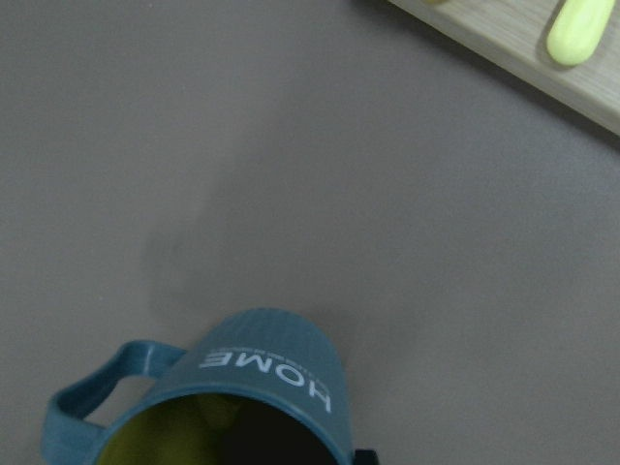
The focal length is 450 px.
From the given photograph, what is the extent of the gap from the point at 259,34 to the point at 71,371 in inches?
8.48

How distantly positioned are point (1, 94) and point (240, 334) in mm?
225

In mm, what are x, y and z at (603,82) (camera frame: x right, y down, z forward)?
(139, -71, 212)

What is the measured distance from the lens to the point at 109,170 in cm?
25.4

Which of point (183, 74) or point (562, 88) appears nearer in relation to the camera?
point (562, 88)

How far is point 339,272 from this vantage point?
0.237 metres

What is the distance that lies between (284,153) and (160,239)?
8.4 centimetres

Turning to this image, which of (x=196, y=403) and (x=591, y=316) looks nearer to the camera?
(x=196, y=403)

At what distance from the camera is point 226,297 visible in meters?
0.242

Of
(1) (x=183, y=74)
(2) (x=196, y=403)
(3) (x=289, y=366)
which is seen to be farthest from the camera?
(1) (x=183, y=74)

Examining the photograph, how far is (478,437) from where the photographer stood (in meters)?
0.225

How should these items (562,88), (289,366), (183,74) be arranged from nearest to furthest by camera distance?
(289,366) < (562,88) < (183,74)

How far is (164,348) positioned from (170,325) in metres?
0.055

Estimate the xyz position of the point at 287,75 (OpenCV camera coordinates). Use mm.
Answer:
(-13, -86, 246)

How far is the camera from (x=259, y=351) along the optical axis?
0.143 m

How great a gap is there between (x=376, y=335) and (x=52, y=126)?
8.60 inches

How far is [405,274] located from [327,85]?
110mm

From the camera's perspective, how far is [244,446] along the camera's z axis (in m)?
0.177

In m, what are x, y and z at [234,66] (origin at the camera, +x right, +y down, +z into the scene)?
(-0.043, -0.092, 0.250)

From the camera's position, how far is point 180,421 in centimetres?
16.3

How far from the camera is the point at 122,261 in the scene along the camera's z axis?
0.821 ft

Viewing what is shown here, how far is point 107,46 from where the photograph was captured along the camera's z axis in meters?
0.259
